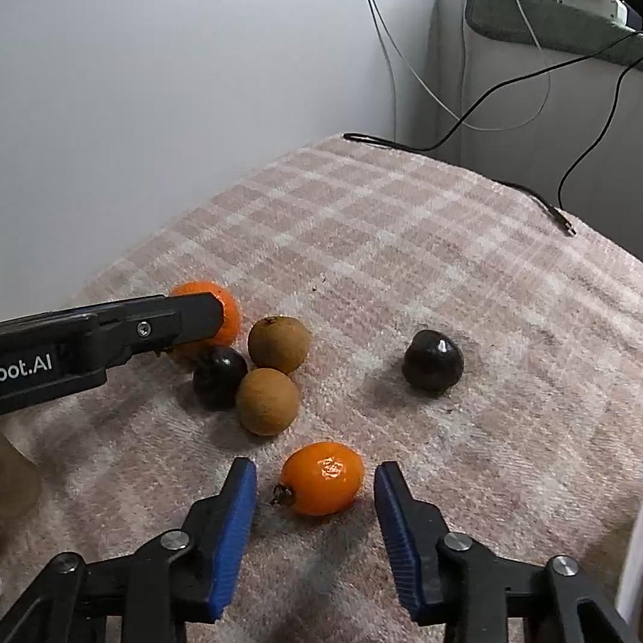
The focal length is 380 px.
<question>If a robot mixed up left and right and fetched what it thought was the right one of the dark fruit near (431, 361) and the small orange near (320, 478) in this image, which would it bring, the dark fruit near (431, 361) or the small orange near (320, 478)?
A) the dark fruit
B) the small orange</question>
<answer>B)</answer>
<question>A list of the two items meant to run from left to right was accidentally written right to left. Which item heads that mistaken list, the small orange near (320, 478) or the dark fruit near (431, 361)?
A) the small orange
B) the dark fruit</question>
<answer>B)</answer>
